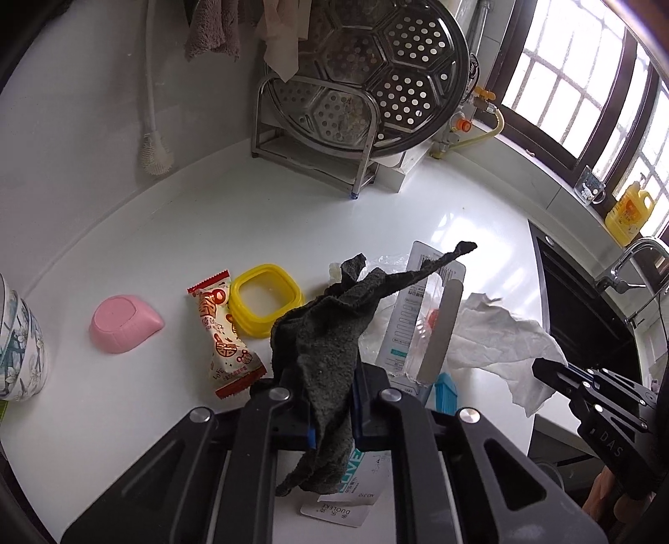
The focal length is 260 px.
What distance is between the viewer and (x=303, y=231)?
1.055ft

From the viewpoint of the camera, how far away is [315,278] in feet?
0.919

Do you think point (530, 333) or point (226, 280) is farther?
point (226, 280)

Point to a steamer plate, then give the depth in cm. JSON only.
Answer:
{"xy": [360, 84], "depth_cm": 27.6}

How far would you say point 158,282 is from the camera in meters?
0.235

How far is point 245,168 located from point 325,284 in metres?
0.273

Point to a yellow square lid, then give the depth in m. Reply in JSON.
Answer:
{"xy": [266, 297], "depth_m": 0.251}

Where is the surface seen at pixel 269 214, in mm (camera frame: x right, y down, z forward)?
(-87, -89, 331)

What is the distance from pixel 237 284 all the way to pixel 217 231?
0.104 m

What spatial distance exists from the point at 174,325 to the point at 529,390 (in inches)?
13.05

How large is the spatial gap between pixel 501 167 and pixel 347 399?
0.730 m

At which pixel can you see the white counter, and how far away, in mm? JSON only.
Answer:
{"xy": [176, 234], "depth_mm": 279}

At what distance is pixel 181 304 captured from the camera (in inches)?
8.91

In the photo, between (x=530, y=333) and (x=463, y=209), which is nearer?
(x=530, y=333)

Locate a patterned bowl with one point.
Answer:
(17, 335)

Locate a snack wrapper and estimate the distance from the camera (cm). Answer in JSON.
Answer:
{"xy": [222, 335], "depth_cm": 18.6}

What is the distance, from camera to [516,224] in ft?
1.610

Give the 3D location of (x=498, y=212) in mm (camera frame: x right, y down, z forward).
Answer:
(384, -159, 497)

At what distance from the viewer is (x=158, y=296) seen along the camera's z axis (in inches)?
8.86

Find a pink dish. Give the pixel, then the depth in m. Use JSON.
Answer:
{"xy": [123, 329], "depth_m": 0.175}

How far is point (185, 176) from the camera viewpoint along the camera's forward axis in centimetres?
31.8

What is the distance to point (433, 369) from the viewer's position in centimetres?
15.8

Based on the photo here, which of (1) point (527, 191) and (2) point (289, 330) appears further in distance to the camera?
(1) point (527, 191)
